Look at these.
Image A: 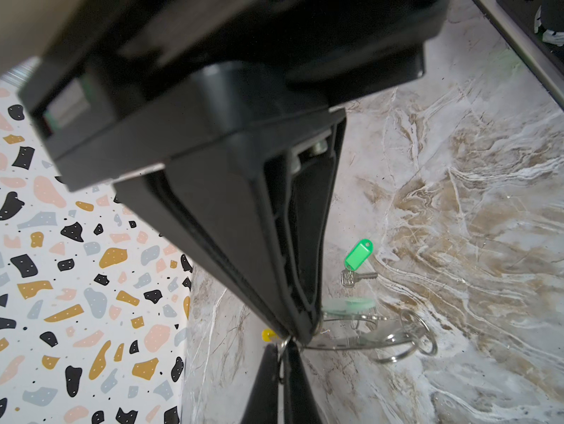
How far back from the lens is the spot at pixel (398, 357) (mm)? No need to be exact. 268
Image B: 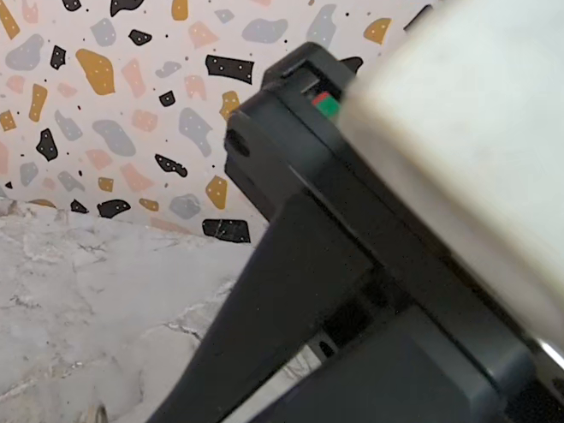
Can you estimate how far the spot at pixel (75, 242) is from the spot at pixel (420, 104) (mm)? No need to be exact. 613
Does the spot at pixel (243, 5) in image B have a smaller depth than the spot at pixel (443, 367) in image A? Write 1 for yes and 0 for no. 0
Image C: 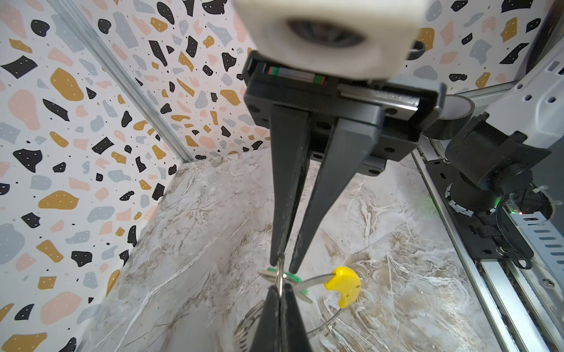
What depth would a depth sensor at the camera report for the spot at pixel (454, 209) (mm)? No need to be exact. 345
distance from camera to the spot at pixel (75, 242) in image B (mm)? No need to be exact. 619
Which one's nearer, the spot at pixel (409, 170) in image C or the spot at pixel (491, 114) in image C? spot at pixel (491, 114) in image C
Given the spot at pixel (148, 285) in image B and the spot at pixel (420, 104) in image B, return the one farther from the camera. spot at pixel (148, 285) in image B
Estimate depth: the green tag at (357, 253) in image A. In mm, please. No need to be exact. 335
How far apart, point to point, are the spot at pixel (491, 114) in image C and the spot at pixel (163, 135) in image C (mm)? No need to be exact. 815
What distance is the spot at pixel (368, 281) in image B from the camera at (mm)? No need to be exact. 124
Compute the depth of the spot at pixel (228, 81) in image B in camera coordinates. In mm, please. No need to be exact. 651
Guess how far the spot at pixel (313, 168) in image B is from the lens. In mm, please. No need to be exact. 127
